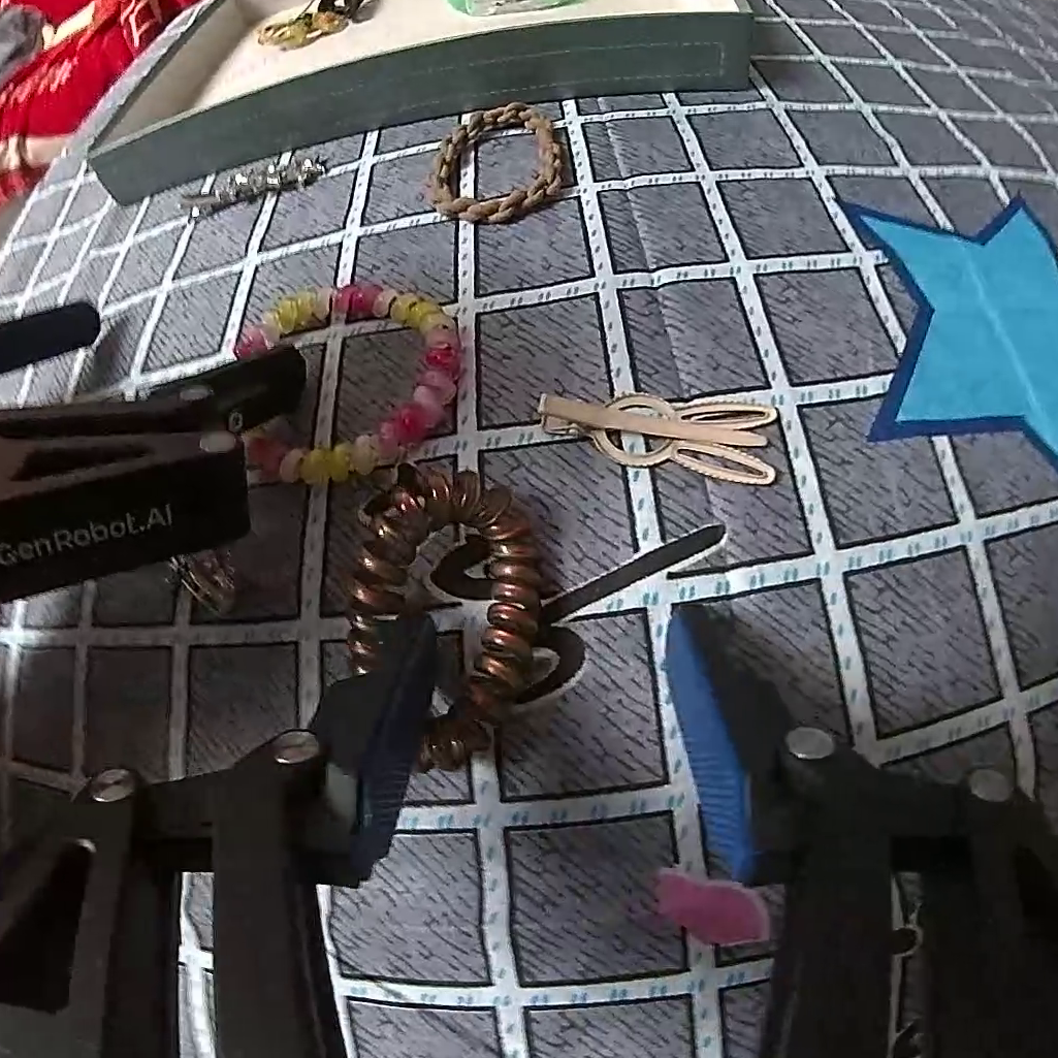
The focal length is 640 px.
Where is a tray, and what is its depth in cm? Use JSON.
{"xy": [659, 20], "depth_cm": 18.4}
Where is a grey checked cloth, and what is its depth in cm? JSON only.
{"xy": [939, 607], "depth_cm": 12.1}
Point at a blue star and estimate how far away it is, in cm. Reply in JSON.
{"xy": [1003, 341], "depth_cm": 14.8}
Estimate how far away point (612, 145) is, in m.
0.20
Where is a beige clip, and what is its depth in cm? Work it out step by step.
Location: (705, 435)
Edges: (541, 417), (766, 445)
Size in pixels = √((766 − 541)² + (445 − 417)²) = 227 px
Physical size ≈ 5.4 cm
Depth = focal length × physical size / size in pixels = 640 × 5.4 / 227 = 15.2 cm
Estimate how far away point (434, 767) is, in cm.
11.9
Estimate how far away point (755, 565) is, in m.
0.13
